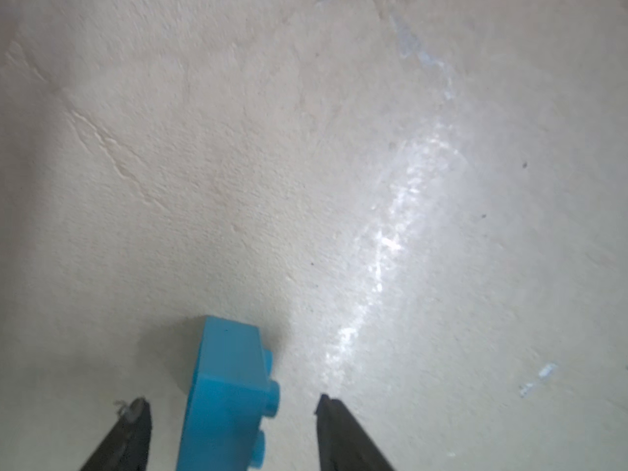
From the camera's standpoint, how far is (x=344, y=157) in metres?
0.103

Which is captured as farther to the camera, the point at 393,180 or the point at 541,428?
the point at 541,428

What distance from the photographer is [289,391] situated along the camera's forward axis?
0.113 meters

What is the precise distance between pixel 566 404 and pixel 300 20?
153 millimetres

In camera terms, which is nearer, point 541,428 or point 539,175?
point 539,175

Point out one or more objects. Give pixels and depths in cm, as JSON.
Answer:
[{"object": "teal lego brick", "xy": [222, 413], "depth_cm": 7.7}, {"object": "table", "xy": [243, 148], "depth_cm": 9.5}]

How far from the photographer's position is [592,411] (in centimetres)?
14.5

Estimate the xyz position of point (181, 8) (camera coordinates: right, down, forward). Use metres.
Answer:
(-0.036, -0.059, 0.084)

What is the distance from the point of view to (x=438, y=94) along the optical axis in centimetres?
10.7

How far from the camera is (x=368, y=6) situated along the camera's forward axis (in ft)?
0.317

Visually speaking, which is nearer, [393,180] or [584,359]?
[393,180]

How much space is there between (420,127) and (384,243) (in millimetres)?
34

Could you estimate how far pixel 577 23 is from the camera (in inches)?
4.44

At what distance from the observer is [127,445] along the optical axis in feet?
0.223

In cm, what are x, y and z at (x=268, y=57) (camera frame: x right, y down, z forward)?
(-1.4, -4.7, 9.2)

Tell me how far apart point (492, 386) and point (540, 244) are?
0.049m

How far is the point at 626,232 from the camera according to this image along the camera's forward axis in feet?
0.433

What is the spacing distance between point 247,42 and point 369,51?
0.114ft
